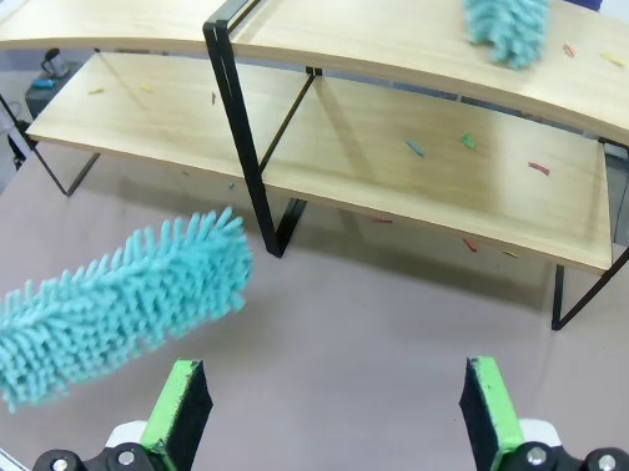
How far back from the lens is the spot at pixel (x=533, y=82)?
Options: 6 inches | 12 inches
12 inches
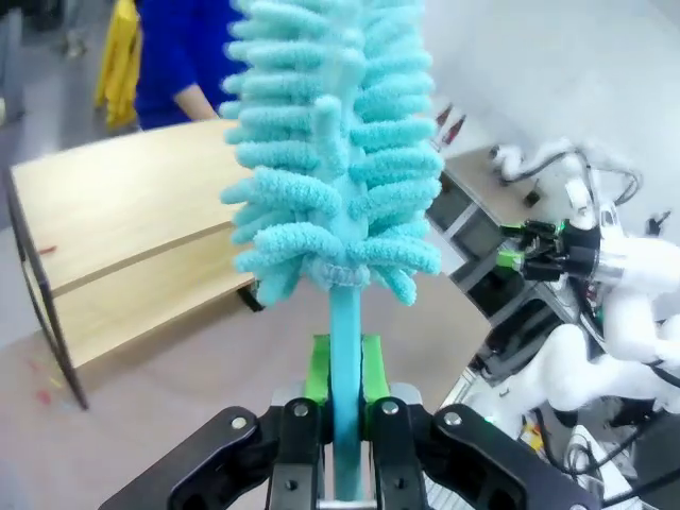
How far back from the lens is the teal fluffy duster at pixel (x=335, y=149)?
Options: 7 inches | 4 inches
4 inches
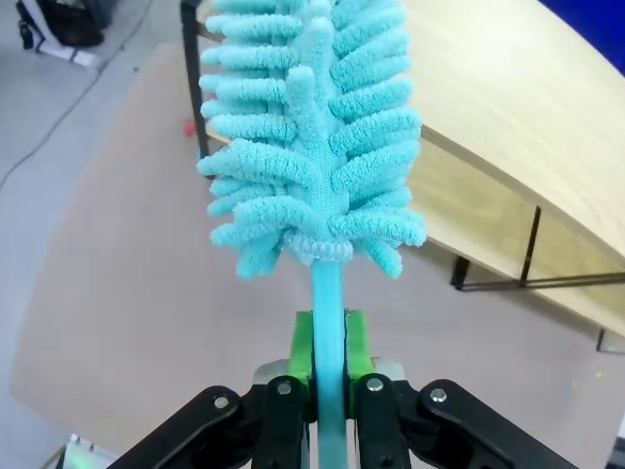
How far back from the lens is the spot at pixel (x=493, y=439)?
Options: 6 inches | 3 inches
3 inches
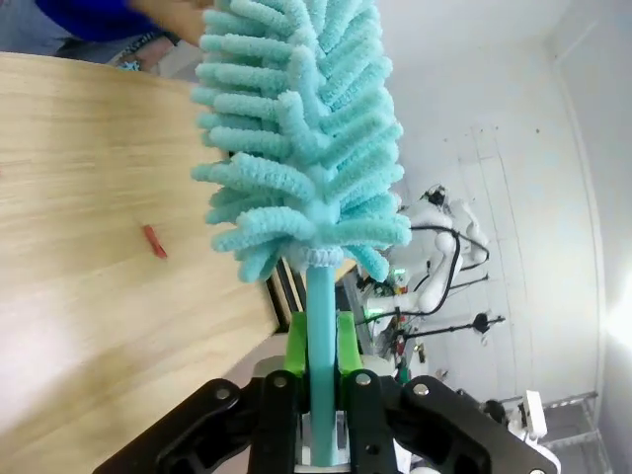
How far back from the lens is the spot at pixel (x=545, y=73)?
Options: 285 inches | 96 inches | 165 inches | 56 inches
96 inches
